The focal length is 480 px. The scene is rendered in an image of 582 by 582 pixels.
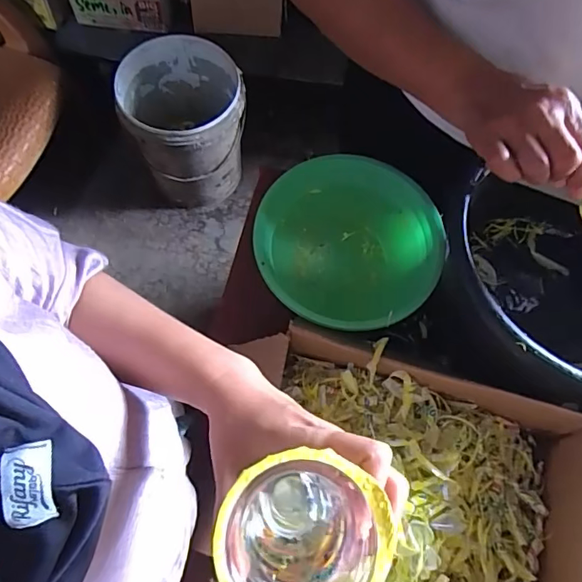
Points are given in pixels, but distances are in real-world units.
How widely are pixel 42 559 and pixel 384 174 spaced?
559 mm

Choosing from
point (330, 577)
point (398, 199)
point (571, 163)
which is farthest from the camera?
point (398, 199)

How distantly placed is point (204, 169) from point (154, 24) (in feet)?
1.313

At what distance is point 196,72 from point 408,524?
1.215m

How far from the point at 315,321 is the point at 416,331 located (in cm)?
16.3

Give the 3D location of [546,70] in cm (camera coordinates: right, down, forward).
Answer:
(23.3, -20.1, 43.9)

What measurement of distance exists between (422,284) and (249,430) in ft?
1.249

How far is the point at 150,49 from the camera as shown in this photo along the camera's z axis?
1.246 meters

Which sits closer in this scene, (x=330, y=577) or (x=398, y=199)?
(x=330, y=577)

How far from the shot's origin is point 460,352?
2.053 feet

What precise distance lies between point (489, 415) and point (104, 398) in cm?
45.2

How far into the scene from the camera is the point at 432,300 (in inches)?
25.14

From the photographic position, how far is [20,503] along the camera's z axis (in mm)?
202

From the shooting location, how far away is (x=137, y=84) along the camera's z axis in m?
1.259

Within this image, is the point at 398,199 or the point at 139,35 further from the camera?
the point at 139,35

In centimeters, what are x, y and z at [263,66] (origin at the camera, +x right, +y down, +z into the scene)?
(-7.9, -64.1, 136.9)

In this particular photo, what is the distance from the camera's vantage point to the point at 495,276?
0.577 metres

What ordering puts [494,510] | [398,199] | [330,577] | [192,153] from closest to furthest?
1. [330,577]
2. [494,510]
3. [398,199]
4. [192,153]

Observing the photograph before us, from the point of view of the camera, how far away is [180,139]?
1.133m

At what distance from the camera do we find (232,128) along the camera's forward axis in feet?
3.929

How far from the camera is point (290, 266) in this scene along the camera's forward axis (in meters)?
0.640

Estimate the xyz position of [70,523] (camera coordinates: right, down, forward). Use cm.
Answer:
(-9.9, 10.4, 21.5)
